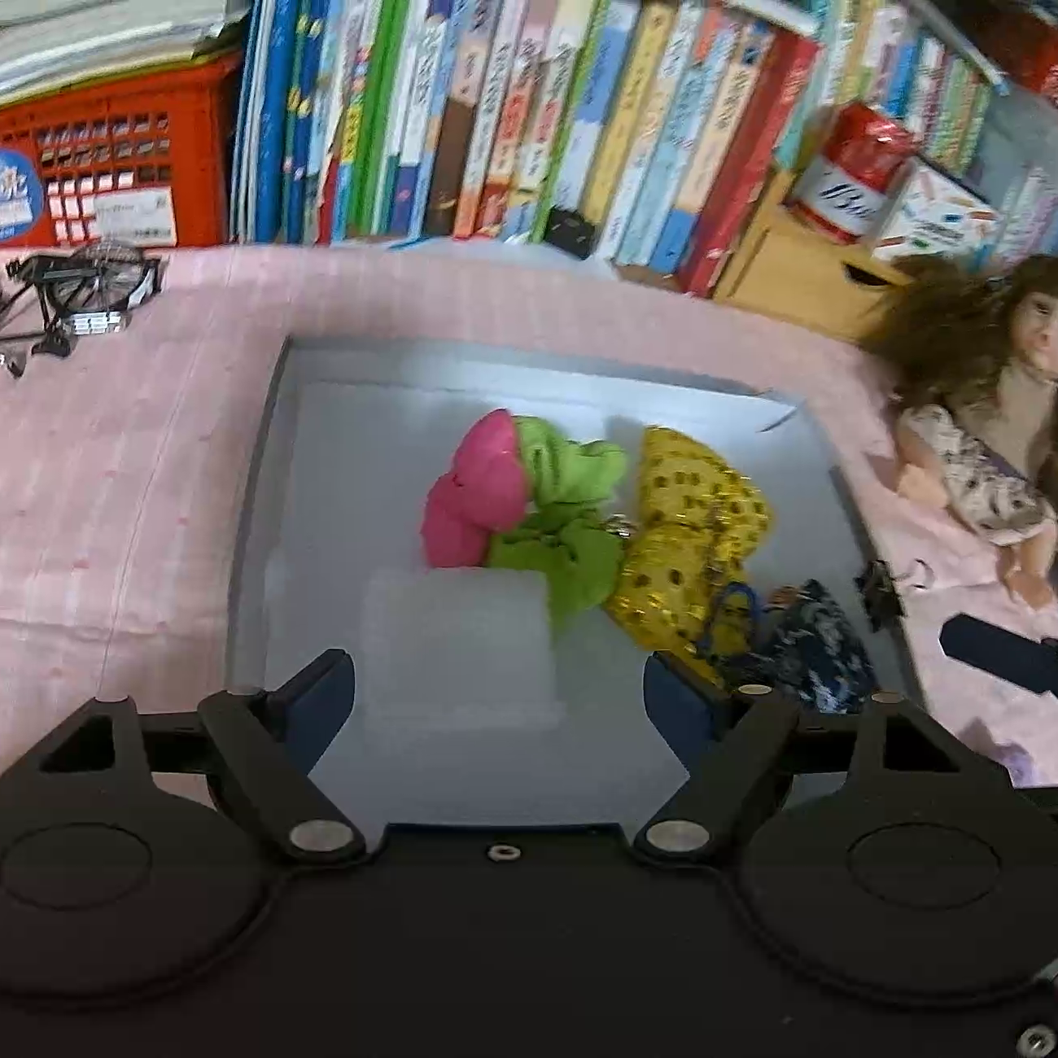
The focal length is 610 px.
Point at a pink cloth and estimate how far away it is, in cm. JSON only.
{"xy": [482, 497], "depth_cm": 21.5}
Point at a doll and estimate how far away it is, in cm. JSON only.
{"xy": [1011, 405], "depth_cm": 33.1}
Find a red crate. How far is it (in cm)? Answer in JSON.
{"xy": [156, 130], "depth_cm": 26.5}
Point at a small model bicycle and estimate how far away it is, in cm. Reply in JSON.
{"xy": [89, 291], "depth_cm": 28.4}
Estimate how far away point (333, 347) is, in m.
0.279
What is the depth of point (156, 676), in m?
0.199
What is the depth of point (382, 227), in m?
0.397
